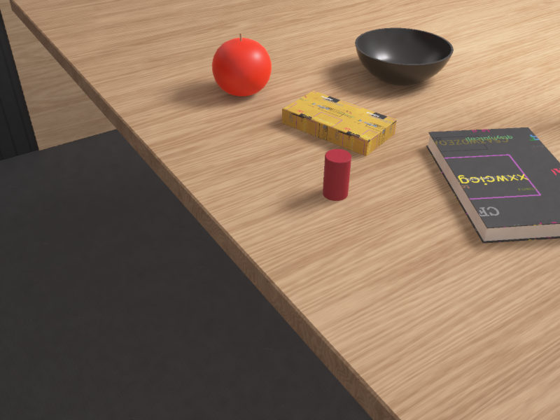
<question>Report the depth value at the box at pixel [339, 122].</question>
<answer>718 mm</answer>
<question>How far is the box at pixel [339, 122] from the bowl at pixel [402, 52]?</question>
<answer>257 mm</answer>
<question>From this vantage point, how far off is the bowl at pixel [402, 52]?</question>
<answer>905 mm</answer>
